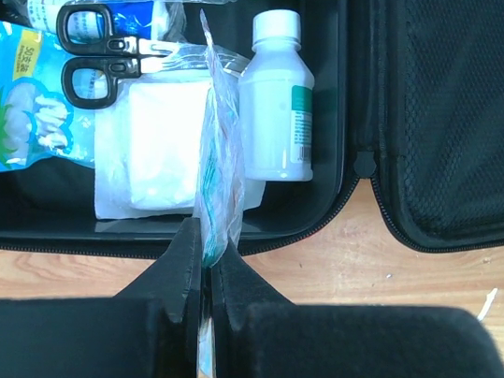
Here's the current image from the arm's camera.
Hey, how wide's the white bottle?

0.04 meters

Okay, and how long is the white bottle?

0.10 meters

